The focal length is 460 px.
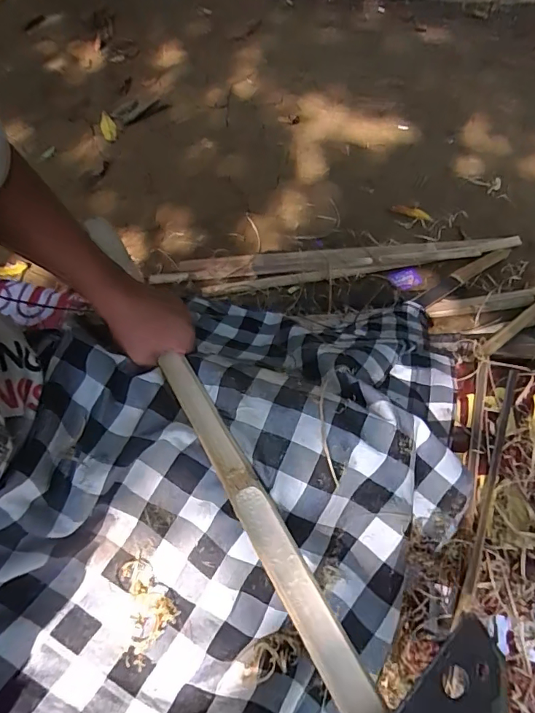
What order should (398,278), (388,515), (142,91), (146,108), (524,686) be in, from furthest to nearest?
(142,91)
(146,108)
(398,278)
(524,686)
(388,515)

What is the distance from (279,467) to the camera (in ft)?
1.343

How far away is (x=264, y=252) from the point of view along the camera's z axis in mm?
1283

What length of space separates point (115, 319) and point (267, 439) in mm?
195

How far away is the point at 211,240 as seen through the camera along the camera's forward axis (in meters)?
1.330

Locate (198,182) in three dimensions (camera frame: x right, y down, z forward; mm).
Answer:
(-214, -541, 1433)

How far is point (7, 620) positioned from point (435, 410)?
519mm

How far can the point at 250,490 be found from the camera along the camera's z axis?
0.399 meters

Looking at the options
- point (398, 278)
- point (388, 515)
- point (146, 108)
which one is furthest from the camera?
point (146, 108)

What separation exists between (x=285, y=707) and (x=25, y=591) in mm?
247

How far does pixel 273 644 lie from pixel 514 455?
388mm

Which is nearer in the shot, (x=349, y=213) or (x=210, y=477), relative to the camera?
(x=210, y=477)

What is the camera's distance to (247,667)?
0.413 meters

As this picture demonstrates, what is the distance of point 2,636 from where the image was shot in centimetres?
37.2

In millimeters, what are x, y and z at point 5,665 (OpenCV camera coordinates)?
(-207, 244, 363)

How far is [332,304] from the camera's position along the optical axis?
1.202 metres

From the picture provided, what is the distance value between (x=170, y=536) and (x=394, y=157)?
1.347m

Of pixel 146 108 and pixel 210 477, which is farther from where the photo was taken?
pixel 146 108

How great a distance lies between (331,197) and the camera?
4.468 feet

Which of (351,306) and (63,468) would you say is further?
(351,306)

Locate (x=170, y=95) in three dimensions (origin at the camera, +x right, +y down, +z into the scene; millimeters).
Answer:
(-357, -964, 1704)

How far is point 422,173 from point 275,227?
49.4 cm

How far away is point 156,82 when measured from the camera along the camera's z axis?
5.663ft
